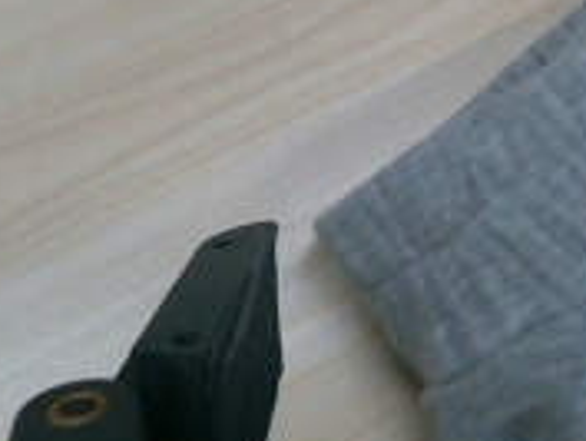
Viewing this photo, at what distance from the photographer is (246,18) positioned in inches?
7.34

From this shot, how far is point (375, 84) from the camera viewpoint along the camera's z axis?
0.184m

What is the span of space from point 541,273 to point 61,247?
10.8cm

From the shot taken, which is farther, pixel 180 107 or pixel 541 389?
pixel 180 107

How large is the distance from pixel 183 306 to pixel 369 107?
11.1 cm

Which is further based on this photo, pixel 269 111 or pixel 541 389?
pixel 269 111

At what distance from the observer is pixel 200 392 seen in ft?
0.235

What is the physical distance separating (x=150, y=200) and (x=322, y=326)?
1.93 inches

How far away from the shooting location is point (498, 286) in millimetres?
158

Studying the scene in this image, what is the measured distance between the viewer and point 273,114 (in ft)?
0.588

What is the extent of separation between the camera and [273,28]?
0.186 metres

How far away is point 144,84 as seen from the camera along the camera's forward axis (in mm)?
179

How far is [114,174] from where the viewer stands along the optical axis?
0.172 m

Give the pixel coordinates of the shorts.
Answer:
[544, 207]

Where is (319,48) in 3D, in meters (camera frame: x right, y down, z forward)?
(0.007, -0.044, 0.185)

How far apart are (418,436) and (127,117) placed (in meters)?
0.100

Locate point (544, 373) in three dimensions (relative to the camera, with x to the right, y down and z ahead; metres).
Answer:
(0.054, 0.033, 0.149)
